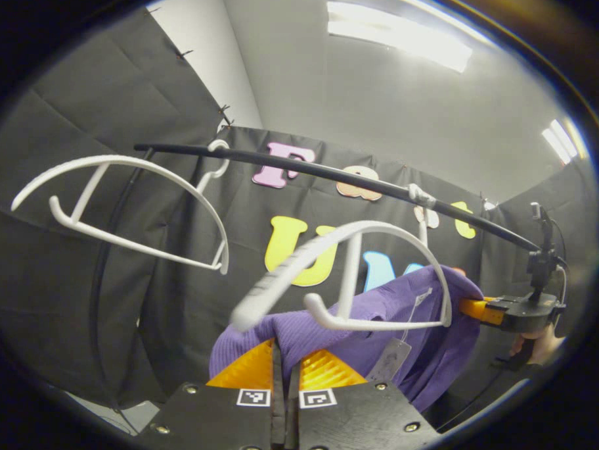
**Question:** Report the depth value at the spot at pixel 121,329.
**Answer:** 55.3 cm

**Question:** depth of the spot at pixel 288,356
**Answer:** 10.5 cm

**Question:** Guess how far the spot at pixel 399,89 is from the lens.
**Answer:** 135.6 cm

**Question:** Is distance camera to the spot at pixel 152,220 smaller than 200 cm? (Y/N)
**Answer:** Y

